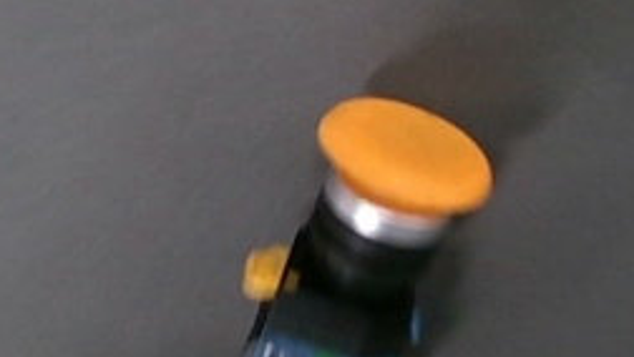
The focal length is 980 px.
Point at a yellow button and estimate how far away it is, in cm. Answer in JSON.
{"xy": [398, 154], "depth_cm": 21.1}
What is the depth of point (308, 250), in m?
0.233
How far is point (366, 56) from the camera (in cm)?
22.6
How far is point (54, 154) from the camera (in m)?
0.244
